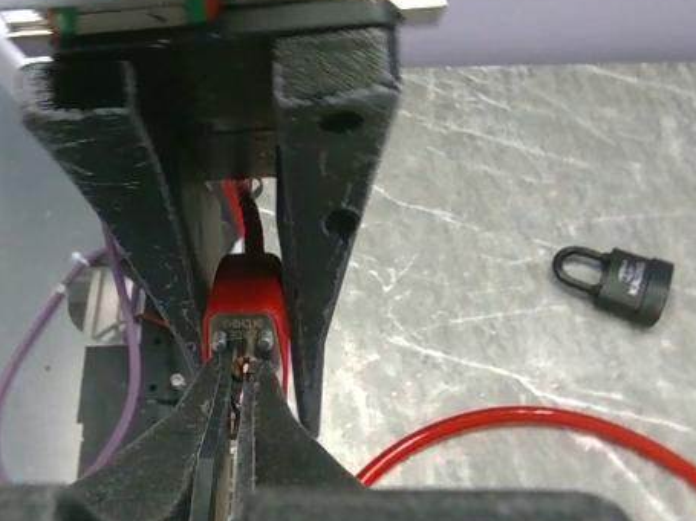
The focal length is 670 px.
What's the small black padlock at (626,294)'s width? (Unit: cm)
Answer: 5.1 centimeters
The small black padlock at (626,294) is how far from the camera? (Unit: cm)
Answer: 52.8 centimeters
